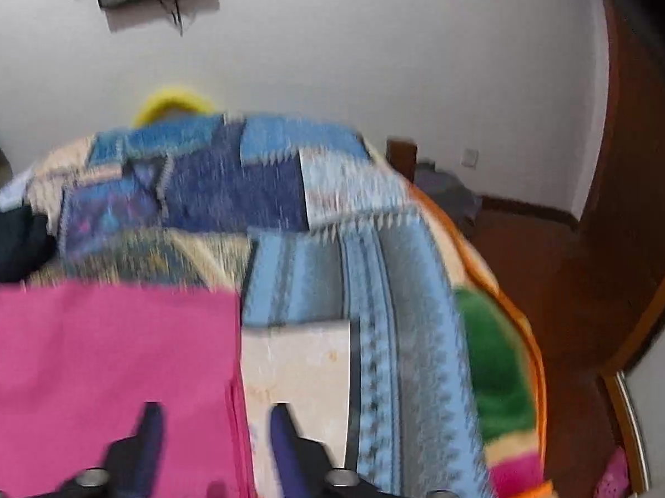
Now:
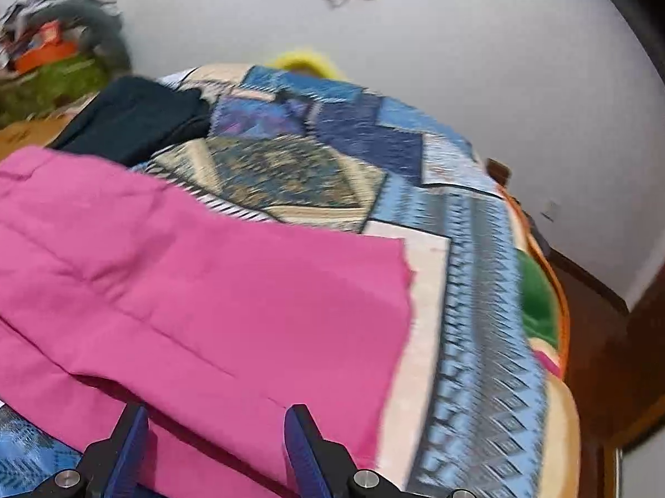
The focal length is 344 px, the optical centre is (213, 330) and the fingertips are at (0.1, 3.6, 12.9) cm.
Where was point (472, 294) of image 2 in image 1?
[396, 407]
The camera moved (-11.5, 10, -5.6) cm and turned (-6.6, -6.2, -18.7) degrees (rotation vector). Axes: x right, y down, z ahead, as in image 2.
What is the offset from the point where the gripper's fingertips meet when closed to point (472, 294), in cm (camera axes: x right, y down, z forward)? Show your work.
Same point in image 1: (396, 407)
Lens distortion: too large to triangulate
Estimated depth ~ 24.2 cm
Right of the camera ~ 23.2 cm
Down from the camera ~ -3.3 cm
From the fingertips = (right, down, depth) - fingertips = (23.2, -3.3, 24.2) - (0.1, 3.6, 12.9) = (23.1, -6.9, 11.3) cm
If I closed now, would that point be between the fingertips? no
